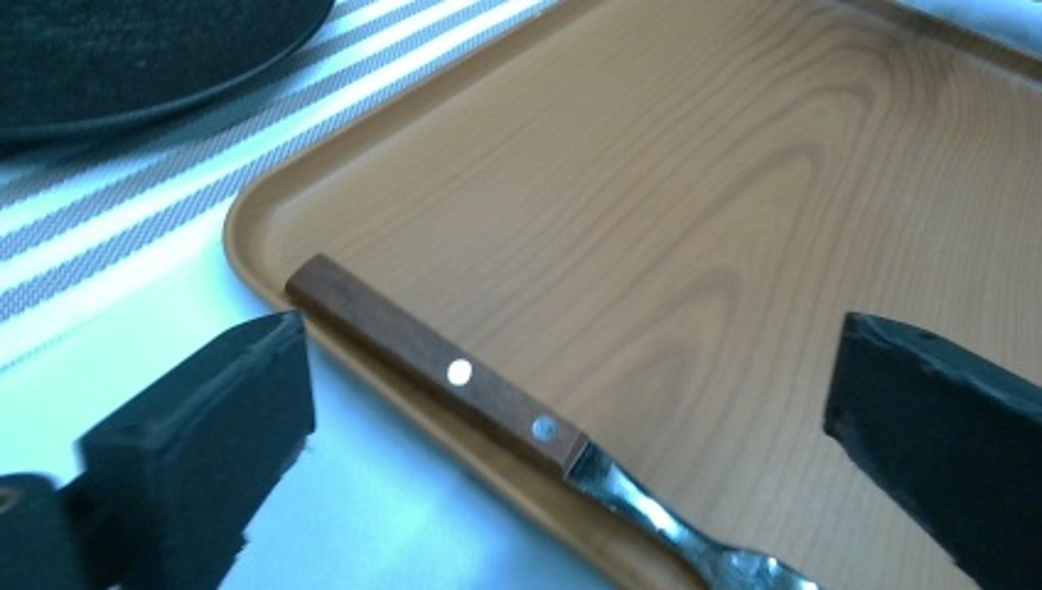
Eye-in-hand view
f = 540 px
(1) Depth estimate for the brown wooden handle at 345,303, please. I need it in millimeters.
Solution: Estimated at 155 mm.
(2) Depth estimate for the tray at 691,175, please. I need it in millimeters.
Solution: Estimated at 222 mm.
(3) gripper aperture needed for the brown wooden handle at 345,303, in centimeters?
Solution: That'd be about 1.4 cm.
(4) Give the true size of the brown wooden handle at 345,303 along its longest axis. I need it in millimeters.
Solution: It comes to about 97 mm.
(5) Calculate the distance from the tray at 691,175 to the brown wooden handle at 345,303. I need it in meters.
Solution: About 0.149 m.
